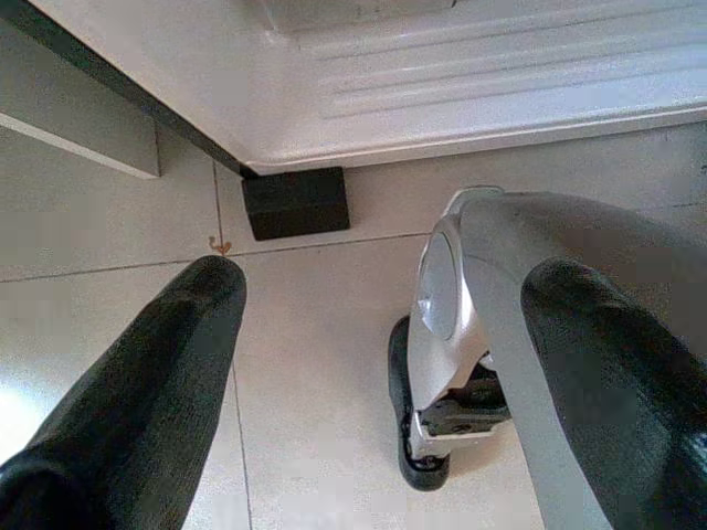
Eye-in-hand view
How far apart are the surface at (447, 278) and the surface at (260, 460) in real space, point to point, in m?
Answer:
0.447
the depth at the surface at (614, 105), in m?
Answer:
0.506
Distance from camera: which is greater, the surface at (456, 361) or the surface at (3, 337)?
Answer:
surface at (3, 337)
